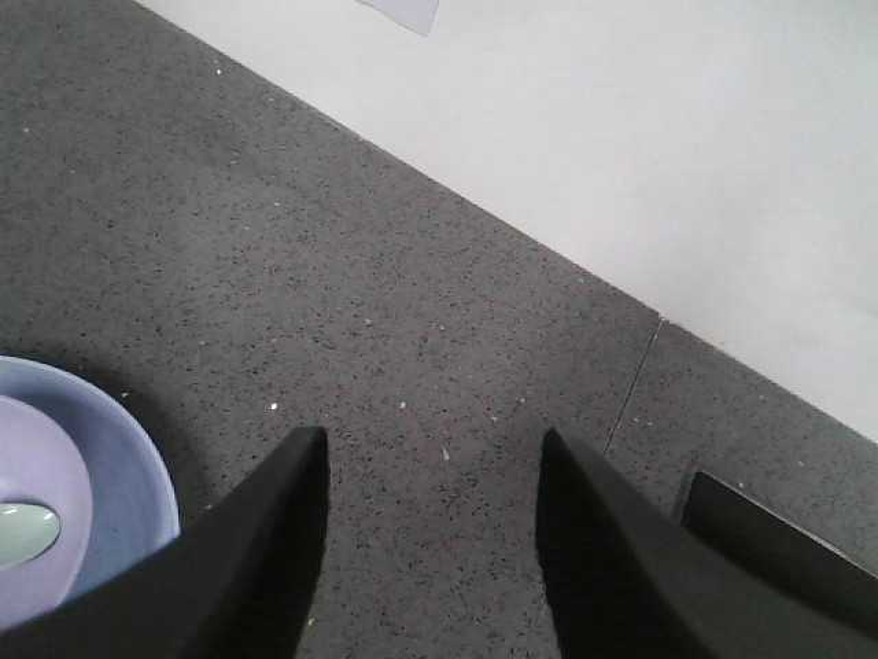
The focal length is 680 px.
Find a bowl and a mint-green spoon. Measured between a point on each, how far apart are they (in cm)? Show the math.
Bowl: at (135, 515), depth: about 35.5 cm
Mint-green spoon: at (29, 525), depth: about 34.3 cm
Difference across the image: about 4.7 cm
Depth difference = 35.5 - 34.3 = 1.2 cm
Straight-line distance = sqrt(difference across the image^2 + depth difference^2) = sqrt(4.7^2 + 1.2^2) = 4.9 cm
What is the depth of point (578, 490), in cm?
9.7
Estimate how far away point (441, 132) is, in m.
0.51
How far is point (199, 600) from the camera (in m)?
0.07
